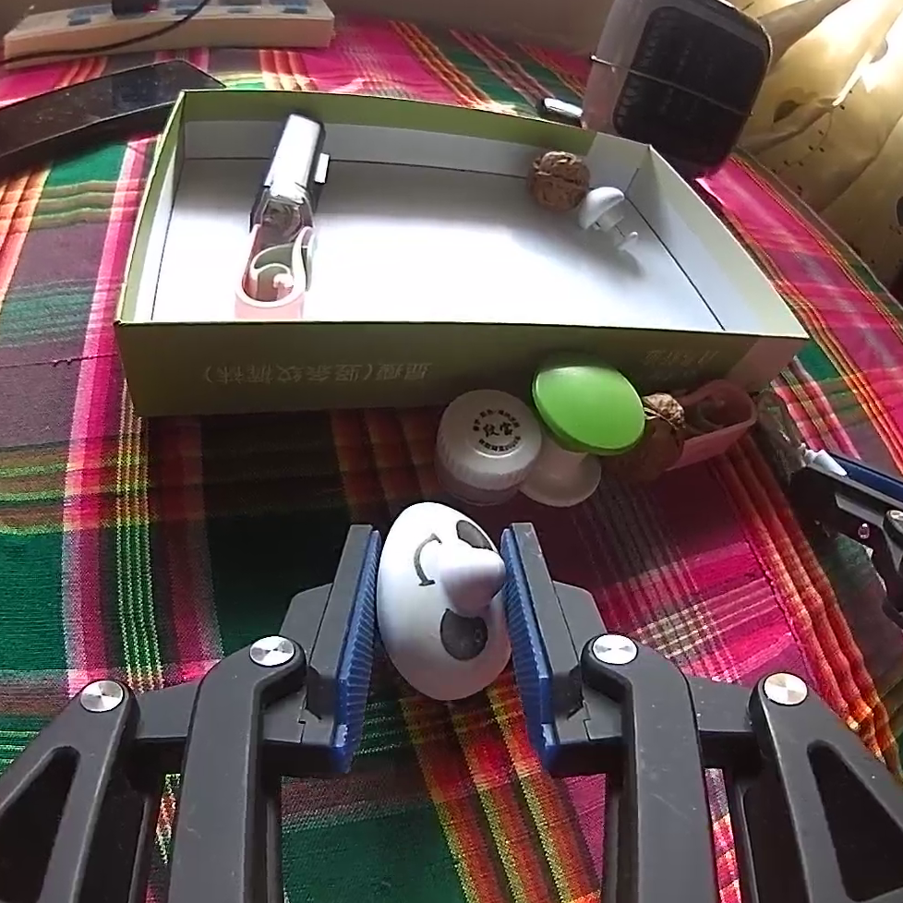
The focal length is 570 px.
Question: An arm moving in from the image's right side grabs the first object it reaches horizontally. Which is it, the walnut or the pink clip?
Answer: The walnut.

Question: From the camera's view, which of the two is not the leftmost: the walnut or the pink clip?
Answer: The walnut.

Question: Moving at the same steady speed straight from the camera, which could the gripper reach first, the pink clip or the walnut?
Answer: The pink clip.

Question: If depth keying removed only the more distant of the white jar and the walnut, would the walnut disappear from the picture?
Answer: Yes.

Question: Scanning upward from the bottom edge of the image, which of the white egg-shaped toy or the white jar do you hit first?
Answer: The white egg-shaped toy.

